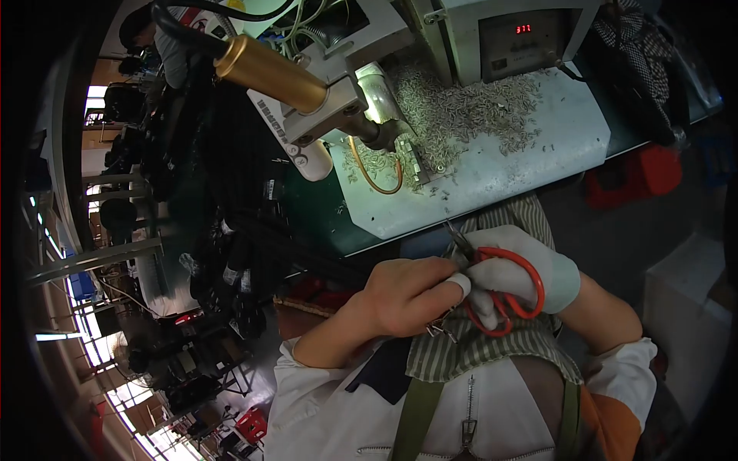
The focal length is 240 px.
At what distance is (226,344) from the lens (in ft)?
4.939

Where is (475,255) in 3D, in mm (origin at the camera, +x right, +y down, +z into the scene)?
(77, 20, 189)

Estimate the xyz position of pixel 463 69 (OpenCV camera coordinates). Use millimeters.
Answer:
(92, -188, 213)

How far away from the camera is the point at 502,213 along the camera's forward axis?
16.70 inches

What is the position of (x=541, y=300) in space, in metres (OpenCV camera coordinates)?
(0.117, 0.051, 0.142)

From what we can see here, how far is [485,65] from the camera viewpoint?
208 mm

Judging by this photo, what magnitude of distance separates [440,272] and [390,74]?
0.275 meters

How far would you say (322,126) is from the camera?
0.315 ft

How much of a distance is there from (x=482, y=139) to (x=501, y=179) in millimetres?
53

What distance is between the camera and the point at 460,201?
27.3 centimetres

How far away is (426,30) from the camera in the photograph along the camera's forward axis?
0.150m

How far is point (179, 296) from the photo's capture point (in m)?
0.698

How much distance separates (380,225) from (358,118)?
20.2cm

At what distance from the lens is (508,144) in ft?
0.791

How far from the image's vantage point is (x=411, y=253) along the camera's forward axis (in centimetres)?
48.3

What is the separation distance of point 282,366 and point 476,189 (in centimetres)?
37.8

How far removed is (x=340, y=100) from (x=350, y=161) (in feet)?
0.778
